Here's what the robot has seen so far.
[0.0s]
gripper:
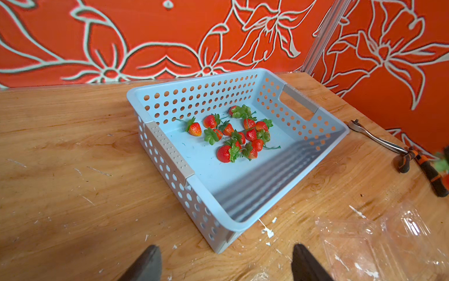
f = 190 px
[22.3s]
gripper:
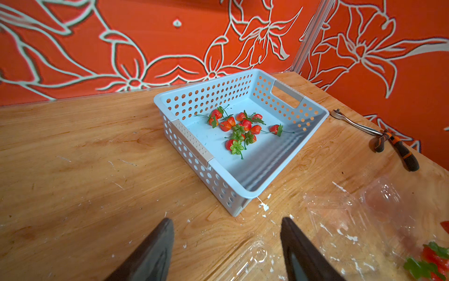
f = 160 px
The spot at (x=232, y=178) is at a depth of 0.179 m.
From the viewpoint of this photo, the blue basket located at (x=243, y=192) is 0.170 m away.
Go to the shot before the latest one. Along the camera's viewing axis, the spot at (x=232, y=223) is 0.161 m out.
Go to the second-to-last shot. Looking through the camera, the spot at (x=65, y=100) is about 0.321 m away.
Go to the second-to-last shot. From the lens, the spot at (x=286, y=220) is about 0.273 m away.
